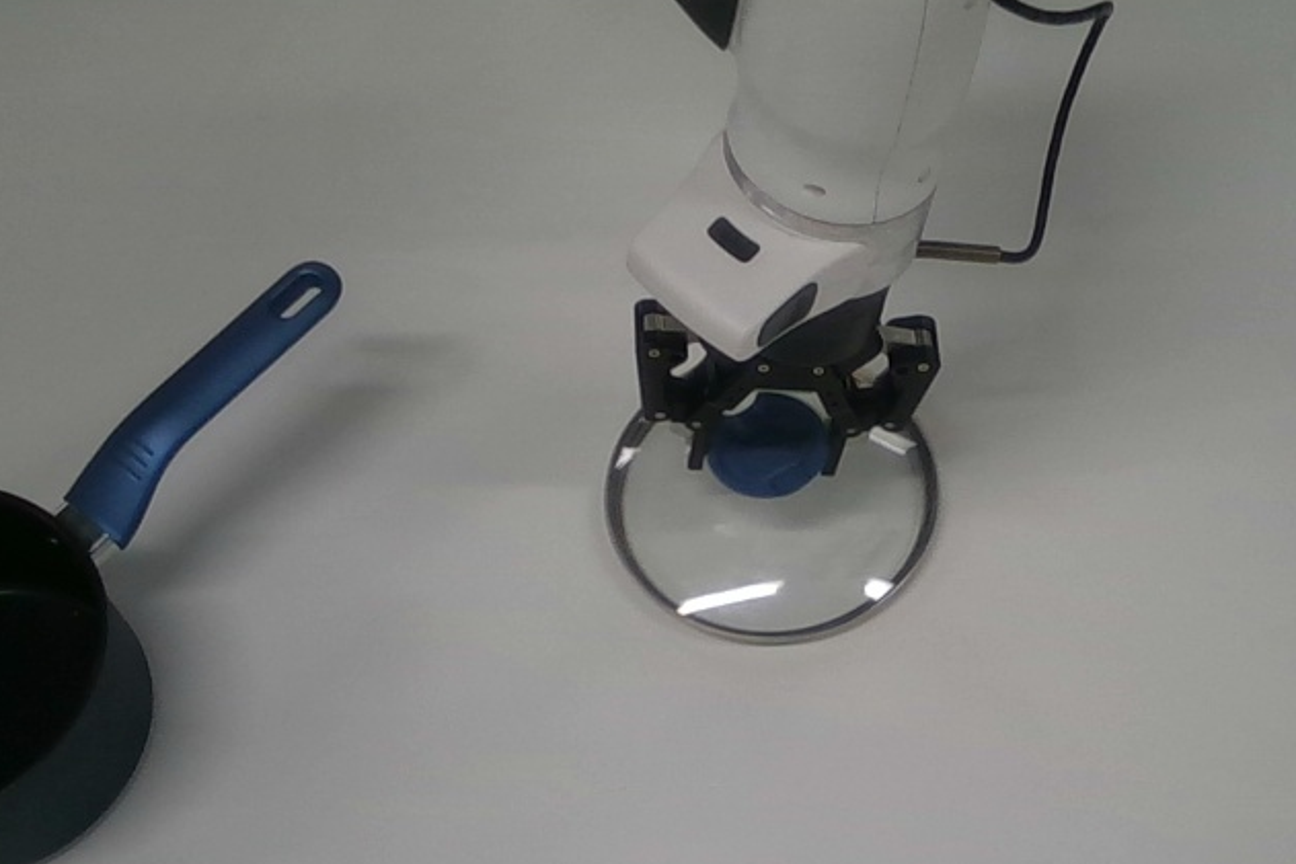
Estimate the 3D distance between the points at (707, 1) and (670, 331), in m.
0.171
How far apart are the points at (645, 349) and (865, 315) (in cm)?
10.5
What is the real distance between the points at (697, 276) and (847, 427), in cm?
18.9
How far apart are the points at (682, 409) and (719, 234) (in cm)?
16.7
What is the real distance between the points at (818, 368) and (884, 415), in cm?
5.9
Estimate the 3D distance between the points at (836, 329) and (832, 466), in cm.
14.3
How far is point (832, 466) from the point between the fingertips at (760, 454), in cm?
3.7
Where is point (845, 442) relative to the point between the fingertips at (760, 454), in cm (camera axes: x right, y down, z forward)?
4.3, -0.4, -1.7
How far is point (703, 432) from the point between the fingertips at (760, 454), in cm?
4.9
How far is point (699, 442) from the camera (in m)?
0.884
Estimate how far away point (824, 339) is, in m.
0.781
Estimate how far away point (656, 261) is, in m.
0.708
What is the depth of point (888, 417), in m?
0.880
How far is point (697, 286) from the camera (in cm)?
70.5
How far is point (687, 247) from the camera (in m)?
0.709
